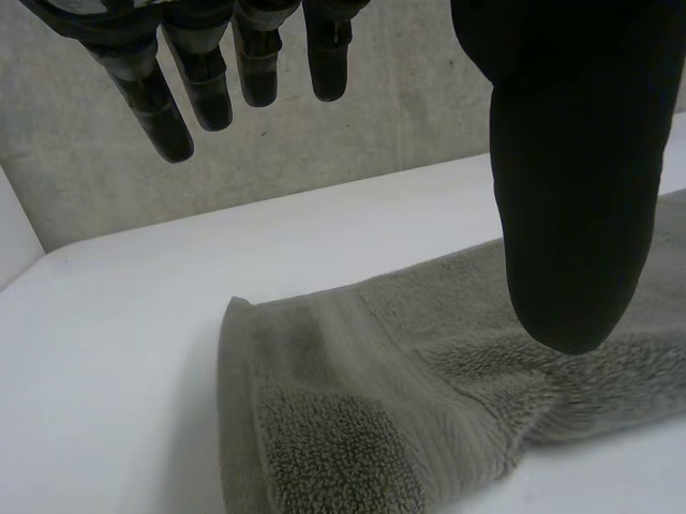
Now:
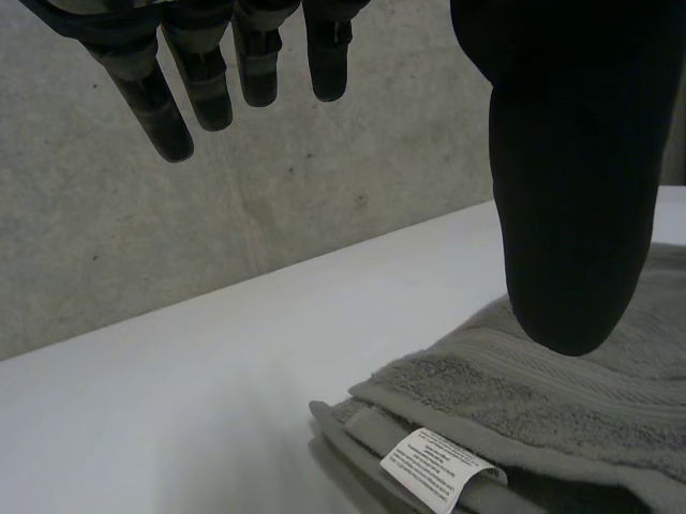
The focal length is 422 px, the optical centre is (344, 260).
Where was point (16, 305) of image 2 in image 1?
[199, 170]
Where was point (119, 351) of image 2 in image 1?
[285, 219]
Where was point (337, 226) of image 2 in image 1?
[486, 128]
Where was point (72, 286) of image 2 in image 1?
[243, 158]
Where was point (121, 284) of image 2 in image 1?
[283, 162]
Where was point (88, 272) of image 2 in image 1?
[257, 147]
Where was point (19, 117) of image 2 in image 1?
out of view
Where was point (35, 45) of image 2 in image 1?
out of view
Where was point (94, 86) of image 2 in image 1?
out of view
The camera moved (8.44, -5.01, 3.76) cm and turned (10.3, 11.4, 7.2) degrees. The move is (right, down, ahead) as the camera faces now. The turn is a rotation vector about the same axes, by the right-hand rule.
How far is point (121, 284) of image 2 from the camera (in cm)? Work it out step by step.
Match in image 1: (283, 162)
Lens distortion: small
With the camera's turn undone = (283, 162) rotated by (-10.3, -11.4, -7.2) degrees = (189, 251)
Shift in x = 189 - 121 = 68 px
Pixels from centre = 189 - 344 = -155 px
Depth = (focal length * move right - pixels from centre * move ahead) / shift = (422 * 8.44 - (-155) * 3.76) / 68 = (3561.68 - (-582.8)) / 68 = 4144.48 / 68 = 60.9 cm
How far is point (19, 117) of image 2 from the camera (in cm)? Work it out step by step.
Match in image 1: out of view, so can't triangulate
Estimated depth ~ 51.7 cm
